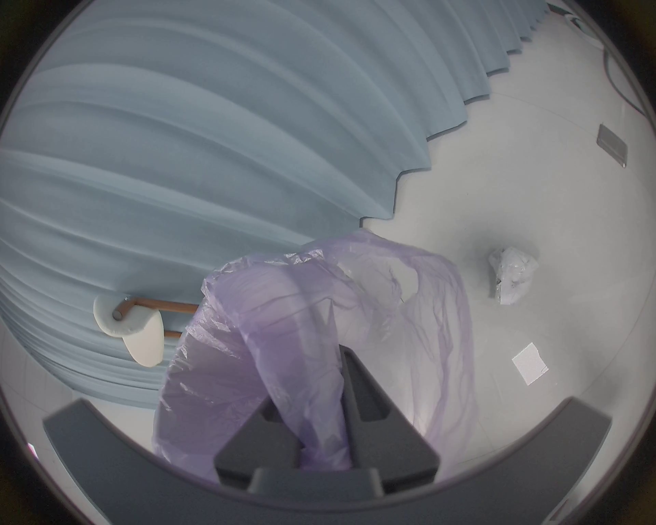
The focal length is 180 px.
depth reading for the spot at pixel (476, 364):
29.3 cm
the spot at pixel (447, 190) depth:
44.8 cm
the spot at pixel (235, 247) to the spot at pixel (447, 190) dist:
64.8 cm
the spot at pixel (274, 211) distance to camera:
41.8 cm
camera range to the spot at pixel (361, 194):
47.3 cm
